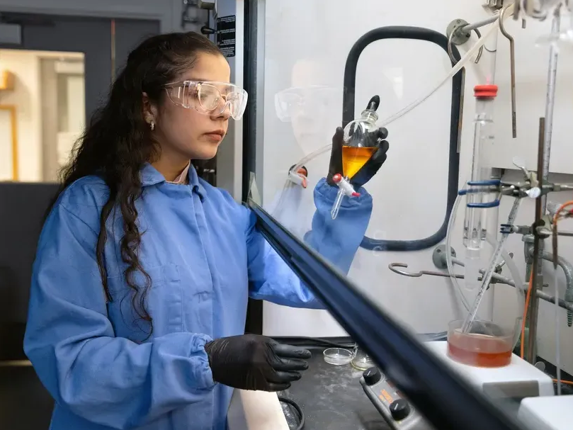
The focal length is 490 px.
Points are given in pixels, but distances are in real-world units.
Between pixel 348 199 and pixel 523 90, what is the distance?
1.35ft

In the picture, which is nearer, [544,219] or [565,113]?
[565,113]

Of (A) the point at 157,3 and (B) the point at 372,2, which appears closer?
(B) the point at 372,2

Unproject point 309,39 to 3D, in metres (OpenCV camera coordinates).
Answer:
(0.06, -0.47, 1.30)

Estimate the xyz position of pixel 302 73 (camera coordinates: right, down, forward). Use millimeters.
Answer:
(43, -375, 1297)

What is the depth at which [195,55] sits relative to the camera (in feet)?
3.37

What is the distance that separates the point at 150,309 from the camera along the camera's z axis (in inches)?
36.2

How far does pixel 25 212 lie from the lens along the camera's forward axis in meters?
2.68

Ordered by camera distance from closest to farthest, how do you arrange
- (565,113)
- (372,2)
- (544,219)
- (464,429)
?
(464,429), (565,113), (544,219), (372,2)

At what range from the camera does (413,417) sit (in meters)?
0.86

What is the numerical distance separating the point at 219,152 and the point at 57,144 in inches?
62.9

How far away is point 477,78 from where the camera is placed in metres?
1.08

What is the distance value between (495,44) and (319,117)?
0.48m

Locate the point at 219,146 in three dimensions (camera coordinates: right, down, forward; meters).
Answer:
(-0.21, -0.22, 1.55)

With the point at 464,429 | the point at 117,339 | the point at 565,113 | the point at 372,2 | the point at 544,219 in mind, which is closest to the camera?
the point at 464,429

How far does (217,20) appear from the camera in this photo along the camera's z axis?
154cm

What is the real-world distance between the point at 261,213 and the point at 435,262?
465mm

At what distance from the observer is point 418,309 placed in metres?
0.84

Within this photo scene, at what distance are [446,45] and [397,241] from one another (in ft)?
1.67

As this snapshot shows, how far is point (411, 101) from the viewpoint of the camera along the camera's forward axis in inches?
50.0

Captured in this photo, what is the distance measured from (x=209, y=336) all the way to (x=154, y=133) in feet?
1.49

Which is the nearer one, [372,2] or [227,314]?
[227,314]

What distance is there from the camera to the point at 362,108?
1271 mm
